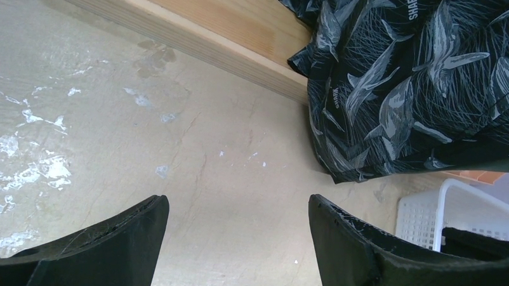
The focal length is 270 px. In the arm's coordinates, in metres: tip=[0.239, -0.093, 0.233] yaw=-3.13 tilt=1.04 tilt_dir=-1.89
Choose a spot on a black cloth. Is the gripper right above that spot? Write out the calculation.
Black cloth: pixel (405, 61)
Where the gripper would land: (158, 193)
Error right in the picture ~ 0.185 m
Error up in the picture ~ 0.129 m
Picture right, in the arm's axes = (cos(yaw), sin(yaw)) = (cos(-3.13), sin(-3.13)) = (-1.000, -0.012)
Picture up, in the arm's axes = (-sin(yaw), cos(yaw)) = (0.012, -1.000)
Move = error right * picture right + error up * picture up = 0.185 * (-1.000, -0.012) + 0.129 * (0.012, -1.000) = (-0.183, -0.131) m
Target = tip + move = (0.239, -0.093) + (-0.183, -0.131) = (0.056, -0.224) m
Length of the move = sqrt((-0.183)**2 + (-0.131)**2) = 0.225 m
Lined up (within 0.02 m)? 0.225 >= 0.02, so no
